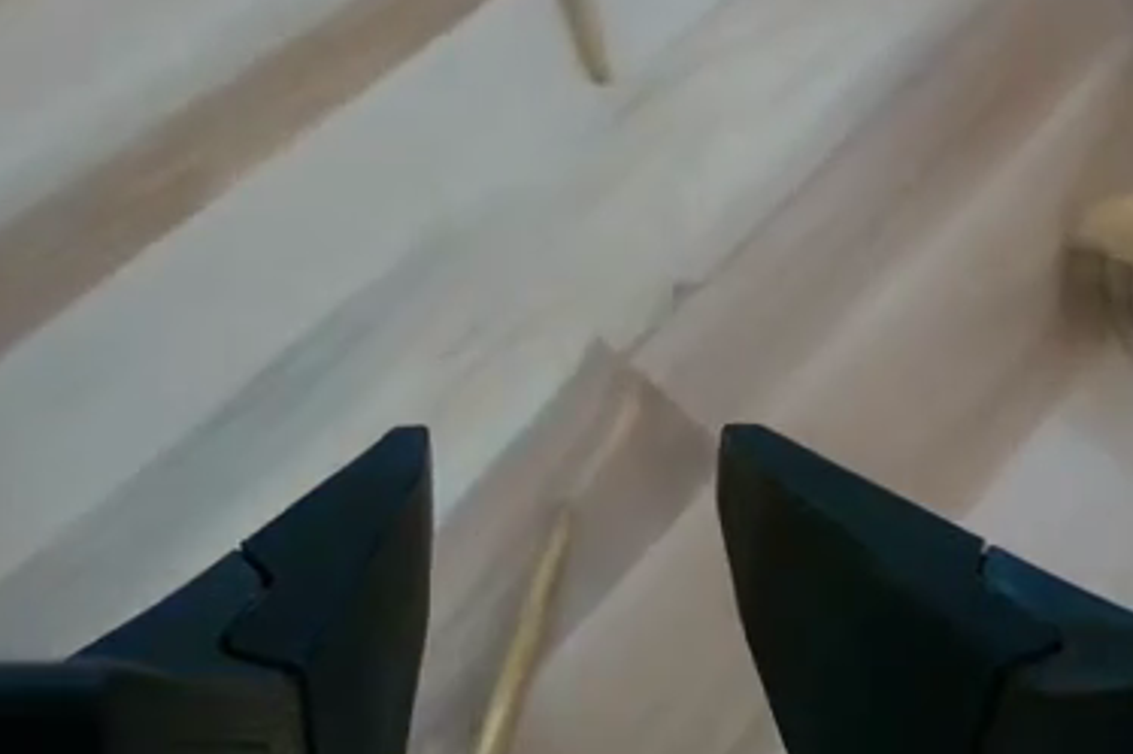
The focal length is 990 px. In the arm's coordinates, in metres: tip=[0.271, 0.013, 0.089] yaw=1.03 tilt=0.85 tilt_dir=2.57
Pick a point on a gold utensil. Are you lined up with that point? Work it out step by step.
Gold utensil: at (510, 670)
Going straight down, the gripper lands at: (520, 632)
Error right in the picture ≈ -0.003 m
Error up in the picture ≈ -0.007 m
Picture right, in the arm's axes = (cos(yaw), sin(yaw)) = (cos(1.03), sin(1.03)) = (0.515, 0.857)
Picture up, in the arm's axes = (-sin(yaw), cos(yaw)) = (-0.857, 0.515)
Move = error right × picture right + error up × picture up = -0.003 × (0.515, 0.857) + (-0.007) × (-0.857, 0.515) = (0.004, -0.006) m
Target = tip + move = (0.271, 0.013) + (0.004, -0.006) = (0.275, 0.007) m
Length of the move = √(0.004² + (-0.006)²) = 0.007 m
Lined up (within 0.02 m)? 0.007 < 0.02, so yes
